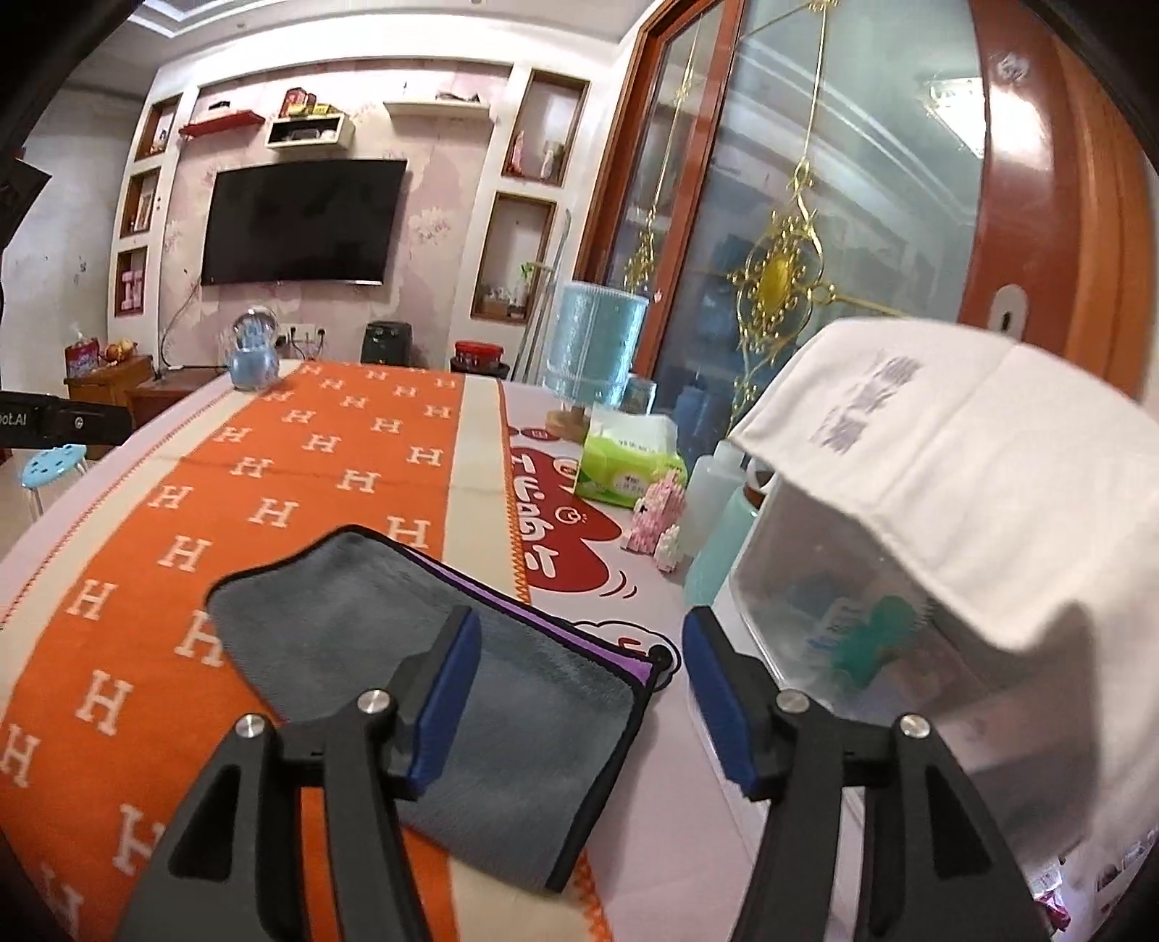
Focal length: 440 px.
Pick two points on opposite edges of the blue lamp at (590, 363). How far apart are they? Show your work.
True span ≈ 13.6 cm
Edges: (547, 352), (628, 374)
Span in the image = √((628 − 547)² + (374 − 352)²) = 84 px
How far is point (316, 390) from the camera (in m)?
0.69
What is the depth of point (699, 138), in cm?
66.0
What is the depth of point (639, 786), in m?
0.24
